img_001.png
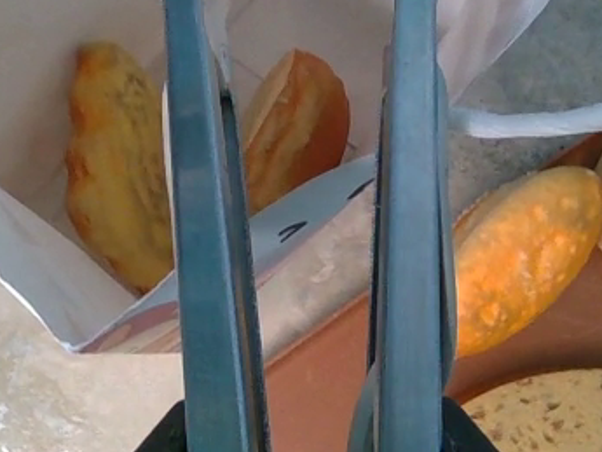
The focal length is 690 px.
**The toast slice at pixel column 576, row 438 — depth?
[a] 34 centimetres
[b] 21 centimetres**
a

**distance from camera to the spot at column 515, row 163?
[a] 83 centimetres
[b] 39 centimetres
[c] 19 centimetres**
b

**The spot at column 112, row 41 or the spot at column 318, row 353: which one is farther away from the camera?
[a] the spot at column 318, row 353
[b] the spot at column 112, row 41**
a

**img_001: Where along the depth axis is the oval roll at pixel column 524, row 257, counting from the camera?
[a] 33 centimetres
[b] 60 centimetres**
a

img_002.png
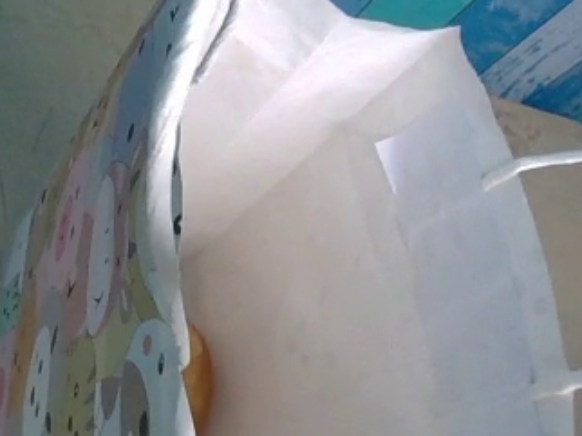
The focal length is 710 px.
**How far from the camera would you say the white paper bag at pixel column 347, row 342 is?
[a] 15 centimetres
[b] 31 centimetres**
b

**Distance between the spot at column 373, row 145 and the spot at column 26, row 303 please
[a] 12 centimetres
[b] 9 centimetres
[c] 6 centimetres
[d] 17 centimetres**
d

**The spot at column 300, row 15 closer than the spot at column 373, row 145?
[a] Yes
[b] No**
a

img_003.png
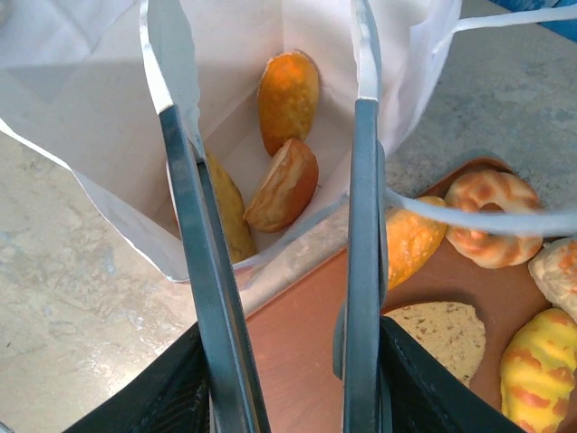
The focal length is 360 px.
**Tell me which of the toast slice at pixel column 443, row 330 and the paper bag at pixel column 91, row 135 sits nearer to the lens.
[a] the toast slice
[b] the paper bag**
b

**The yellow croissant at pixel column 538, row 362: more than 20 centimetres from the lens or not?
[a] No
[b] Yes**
b

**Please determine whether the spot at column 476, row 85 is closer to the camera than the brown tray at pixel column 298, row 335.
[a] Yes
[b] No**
b

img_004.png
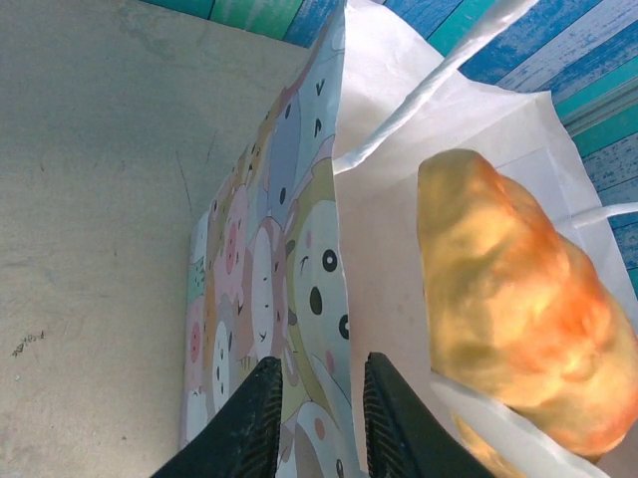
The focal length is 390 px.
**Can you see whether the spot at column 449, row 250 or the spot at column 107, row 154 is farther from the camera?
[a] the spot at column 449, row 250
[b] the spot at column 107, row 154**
b

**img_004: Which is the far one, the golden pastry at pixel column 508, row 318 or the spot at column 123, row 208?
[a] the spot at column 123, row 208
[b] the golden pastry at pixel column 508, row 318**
a

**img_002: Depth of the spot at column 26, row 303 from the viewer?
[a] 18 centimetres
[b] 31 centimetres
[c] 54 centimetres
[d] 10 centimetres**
b

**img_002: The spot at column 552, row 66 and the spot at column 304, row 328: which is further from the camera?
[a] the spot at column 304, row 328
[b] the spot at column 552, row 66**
b

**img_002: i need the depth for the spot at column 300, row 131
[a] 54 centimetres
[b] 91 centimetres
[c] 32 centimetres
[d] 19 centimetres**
c

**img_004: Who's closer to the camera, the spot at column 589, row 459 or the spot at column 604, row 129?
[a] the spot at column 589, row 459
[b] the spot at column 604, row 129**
a

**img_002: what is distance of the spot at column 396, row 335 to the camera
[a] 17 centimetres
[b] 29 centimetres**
b

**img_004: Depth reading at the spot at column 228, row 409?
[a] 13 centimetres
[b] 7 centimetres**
b

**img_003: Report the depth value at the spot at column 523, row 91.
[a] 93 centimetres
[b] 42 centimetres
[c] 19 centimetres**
b

